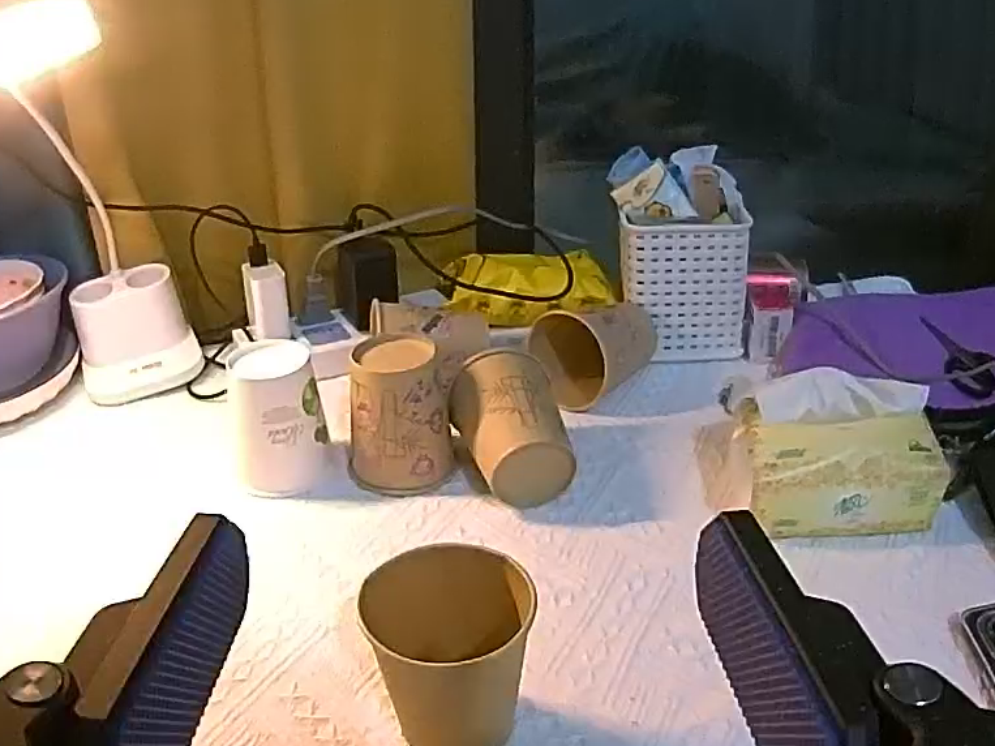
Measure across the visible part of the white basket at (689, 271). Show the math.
True span ≈ 9.8 cm
Opposite edges: (623, 288), (746, 285)
Span in the image = √((746 - 623)² + (288 - 285)²) = 123 px
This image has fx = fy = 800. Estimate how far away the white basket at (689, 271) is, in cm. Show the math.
Distance from the camera = focal length × true span / span in the image = 800 × 9.8 / 123 = 63.7 cm
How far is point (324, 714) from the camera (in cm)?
33.0
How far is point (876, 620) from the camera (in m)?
0.356
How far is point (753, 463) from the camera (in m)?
0.418
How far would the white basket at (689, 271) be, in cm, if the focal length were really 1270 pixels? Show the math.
Distance from the camera = focal length × true span / span in the image = 1270 × 9.8 / 123 = 101.2 cm
